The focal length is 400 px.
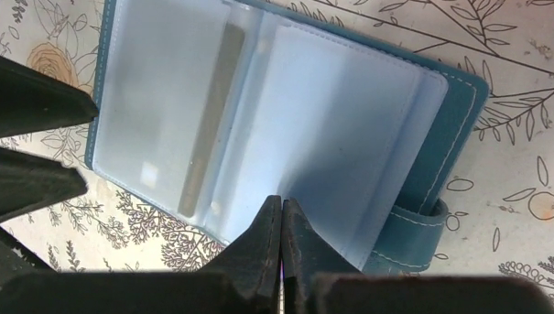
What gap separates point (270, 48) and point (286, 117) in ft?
0.08

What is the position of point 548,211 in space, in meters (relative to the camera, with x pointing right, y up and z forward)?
(0.086, -0.017, 0.123)

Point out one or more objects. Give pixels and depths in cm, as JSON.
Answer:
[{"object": "snap strap", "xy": [418, 231], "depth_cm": 12.6}]

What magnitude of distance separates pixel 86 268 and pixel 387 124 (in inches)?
7.70

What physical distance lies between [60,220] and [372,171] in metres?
0.19

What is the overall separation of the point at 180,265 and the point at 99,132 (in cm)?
7.5

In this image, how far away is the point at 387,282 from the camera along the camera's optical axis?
0.03 metres

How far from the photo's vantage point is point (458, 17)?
0.403ft

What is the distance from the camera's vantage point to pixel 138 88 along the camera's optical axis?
0.17 meters

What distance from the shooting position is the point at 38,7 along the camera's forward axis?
8.04 inches

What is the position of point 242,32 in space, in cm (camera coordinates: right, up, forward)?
(-1.3, 4.6, 14.7)

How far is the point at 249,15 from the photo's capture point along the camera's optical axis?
0.15 metres

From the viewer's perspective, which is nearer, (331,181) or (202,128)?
(331,181)

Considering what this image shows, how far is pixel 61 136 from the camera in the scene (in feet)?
0.71

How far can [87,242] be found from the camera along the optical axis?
22.5cm

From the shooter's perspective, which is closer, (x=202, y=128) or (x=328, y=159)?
(x=328, y=159)

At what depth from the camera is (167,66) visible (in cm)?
16.3
